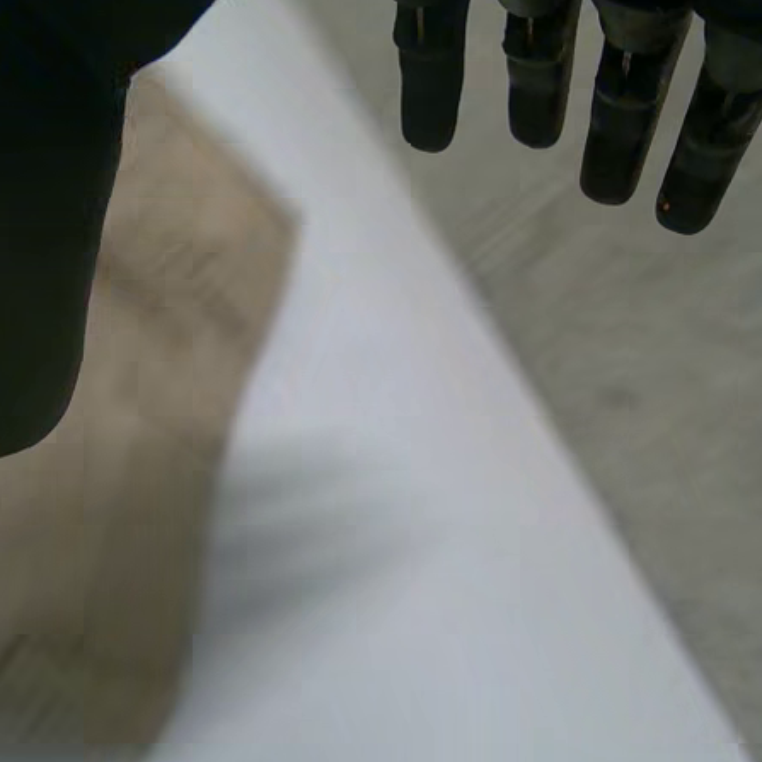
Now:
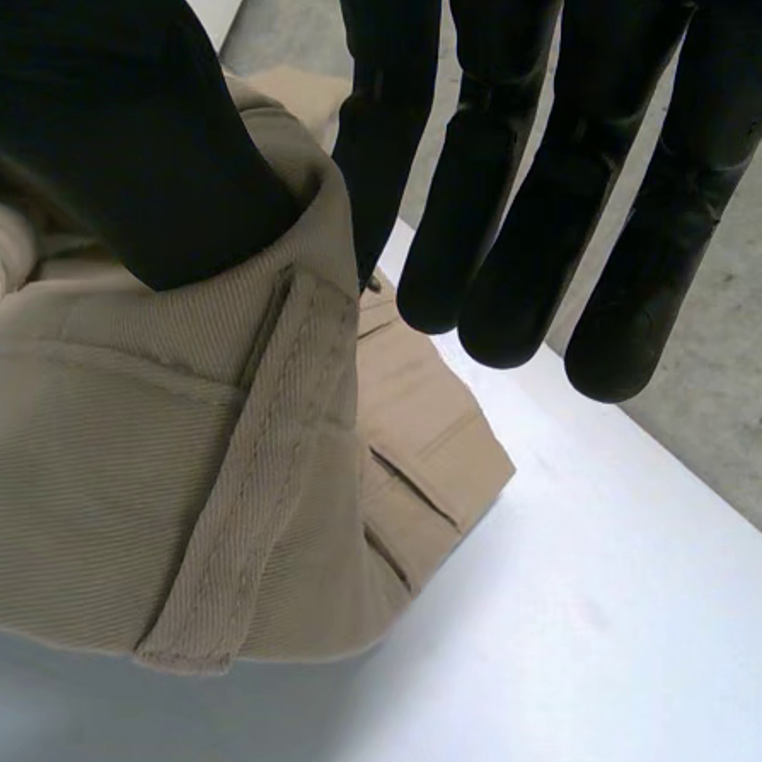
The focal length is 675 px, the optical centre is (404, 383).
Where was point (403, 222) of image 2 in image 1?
[368, 131]
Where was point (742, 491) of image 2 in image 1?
[583, 447]
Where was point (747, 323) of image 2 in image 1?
[629, 297]
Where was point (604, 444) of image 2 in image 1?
[466, 368]
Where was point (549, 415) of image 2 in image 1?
[422, 329]
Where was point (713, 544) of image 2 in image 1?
[530, 478]
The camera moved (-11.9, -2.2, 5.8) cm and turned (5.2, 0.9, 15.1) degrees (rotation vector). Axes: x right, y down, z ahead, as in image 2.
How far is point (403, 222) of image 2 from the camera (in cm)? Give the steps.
Match in image 1: (368, 131)
Lens distortion: small
Corrected for the turn = (368, 131) rotated by (-5.2, -0.9, -15.1) degrees = (304, 216)
Disparity in x = 304 - 403 = -99 px
Pixels from centre = 304 - 404 = -100 px
Depth = (focal length · move right - pixels from centre · move ahead) / disparity = (675 · (-11.9) - (-100) · 5.8) / (-99) = (-8032.5 - (-580)) / (-99) = -7452.5 / (-99) = 75.3 cm
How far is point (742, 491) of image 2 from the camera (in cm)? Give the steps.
Match in image 1: (583, 447)
Lens distortion: small
Corrected for the turn = (583, 447) rotated by (-5.2, -0.9, -15.1) degrees = (592, 460)
Disparity in x = 592 - 742 = -150 px
Pixels from centre = 592 - 404 = 188 px
Depth = (focal length · move right - pixels from centre · move ahead) / disparity = (675 · (-11.9) - 188 · 5.8) / (-150) = (-8032.5 - 1090.4) / (-150) = -9122.9 / (-150) = 60.8 cm
